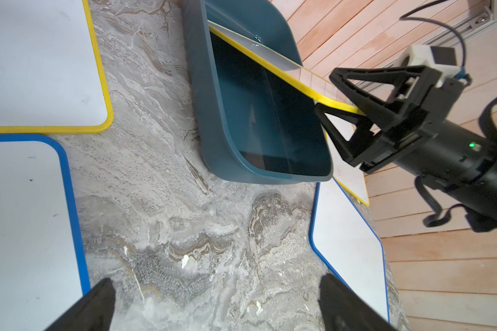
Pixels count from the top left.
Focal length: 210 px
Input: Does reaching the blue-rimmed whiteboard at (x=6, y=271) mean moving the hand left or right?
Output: left
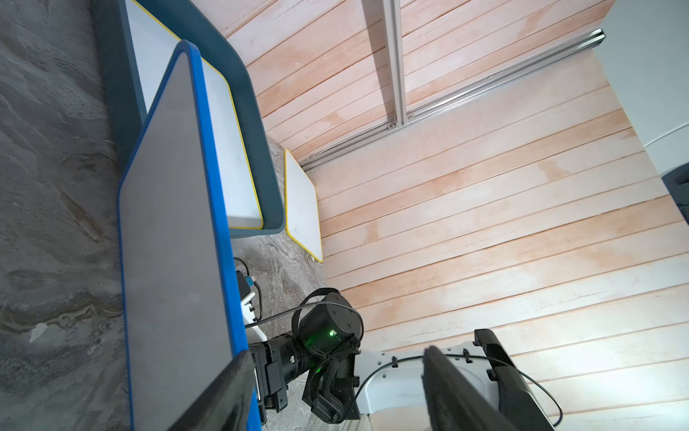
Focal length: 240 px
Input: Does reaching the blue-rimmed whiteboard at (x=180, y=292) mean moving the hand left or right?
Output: left
